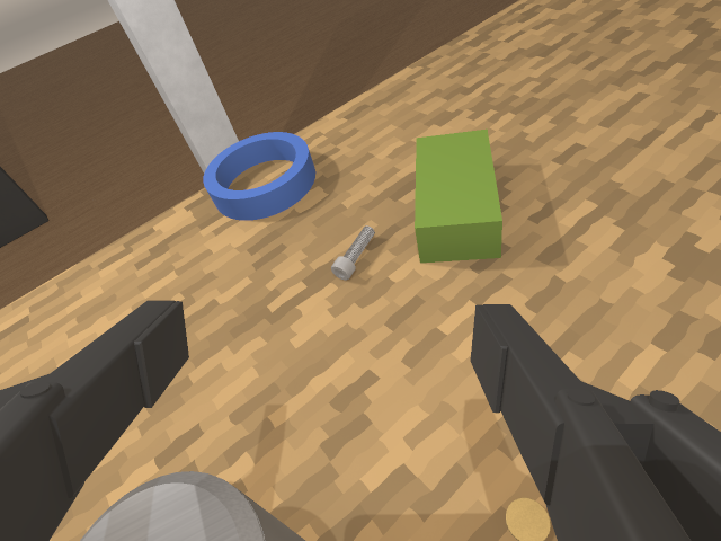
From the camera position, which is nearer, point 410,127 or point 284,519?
point 284,519

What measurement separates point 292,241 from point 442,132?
0.180m

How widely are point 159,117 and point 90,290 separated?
2.307 metres

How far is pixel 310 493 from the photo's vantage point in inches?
9.29

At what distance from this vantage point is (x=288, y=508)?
233 mm

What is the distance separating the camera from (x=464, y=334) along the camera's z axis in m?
0.280

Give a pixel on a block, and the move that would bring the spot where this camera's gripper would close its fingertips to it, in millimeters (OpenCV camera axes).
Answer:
(456, 198), offset (75, -67, 175)

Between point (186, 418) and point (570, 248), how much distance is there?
27.2 centimetres

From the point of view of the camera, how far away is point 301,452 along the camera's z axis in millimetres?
251

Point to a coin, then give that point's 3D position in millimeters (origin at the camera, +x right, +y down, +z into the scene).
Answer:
(527, 520), at (76, 114, 207)

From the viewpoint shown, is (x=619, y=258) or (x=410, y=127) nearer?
(x=619, y=258)

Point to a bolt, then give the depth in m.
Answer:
(347, 263), 0.320 m

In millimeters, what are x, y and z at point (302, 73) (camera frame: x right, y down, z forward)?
(-304, -1029, 2376)

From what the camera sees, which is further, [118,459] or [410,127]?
[410,127]

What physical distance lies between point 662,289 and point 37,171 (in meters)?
2.699

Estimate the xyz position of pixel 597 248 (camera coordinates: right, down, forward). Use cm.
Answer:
(15.8, -1.5, 30.2)

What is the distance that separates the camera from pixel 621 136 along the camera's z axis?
37.2 centimetres

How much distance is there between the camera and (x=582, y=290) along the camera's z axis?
283mm

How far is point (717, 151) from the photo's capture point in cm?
33.9

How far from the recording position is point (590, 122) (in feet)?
1.287
